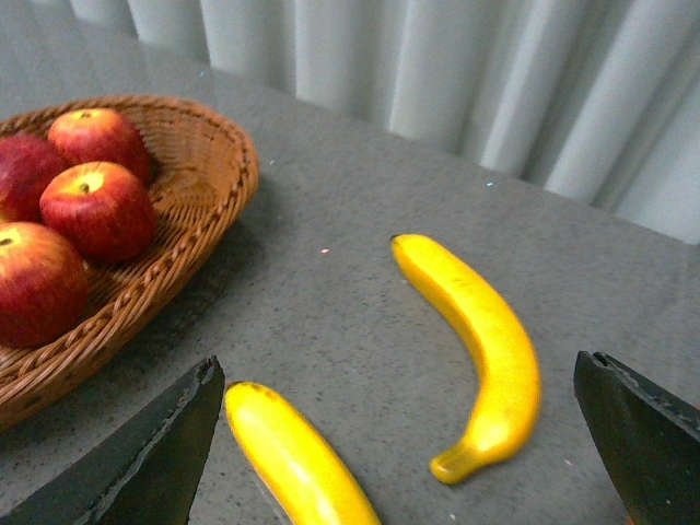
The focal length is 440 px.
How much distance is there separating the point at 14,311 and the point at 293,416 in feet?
0.567

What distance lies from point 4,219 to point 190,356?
165 millimetres

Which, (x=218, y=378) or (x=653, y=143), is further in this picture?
(x=653, y=143)

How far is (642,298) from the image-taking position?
1.173 feet

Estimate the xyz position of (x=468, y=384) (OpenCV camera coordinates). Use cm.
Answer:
(7.9, 7.8, 29.2)

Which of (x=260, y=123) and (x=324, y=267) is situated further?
(x=260, y=123)

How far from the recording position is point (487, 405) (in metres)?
0.253

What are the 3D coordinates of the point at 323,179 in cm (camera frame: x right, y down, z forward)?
(-2.8, -9.0, 44.9)

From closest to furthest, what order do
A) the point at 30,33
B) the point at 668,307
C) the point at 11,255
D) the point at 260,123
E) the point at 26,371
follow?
the point at 26,371 → the point at 11,255 → the point at 668,307 → the point at 260,123 → the point at 30,33

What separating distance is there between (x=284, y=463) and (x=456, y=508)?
100mm

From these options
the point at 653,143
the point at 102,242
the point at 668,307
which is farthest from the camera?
the point at 653,143

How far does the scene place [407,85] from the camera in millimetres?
475

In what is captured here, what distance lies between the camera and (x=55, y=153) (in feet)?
1.091

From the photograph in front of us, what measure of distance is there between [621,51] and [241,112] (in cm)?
40.3

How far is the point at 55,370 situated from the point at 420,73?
419 mm

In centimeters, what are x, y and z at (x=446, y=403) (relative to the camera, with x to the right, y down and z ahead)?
(6.2, 8.8, 28.1)

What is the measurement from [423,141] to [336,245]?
218mm

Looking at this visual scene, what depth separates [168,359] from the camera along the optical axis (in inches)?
11.57

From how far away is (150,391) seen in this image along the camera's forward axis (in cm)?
27.7

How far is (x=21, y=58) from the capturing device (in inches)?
23.96

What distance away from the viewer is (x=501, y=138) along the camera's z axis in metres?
0.465

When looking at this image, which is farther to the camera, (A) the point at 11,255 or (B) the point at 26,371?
(A) the point at 11,255

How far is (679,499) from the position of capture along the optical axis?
7.2 centimetres
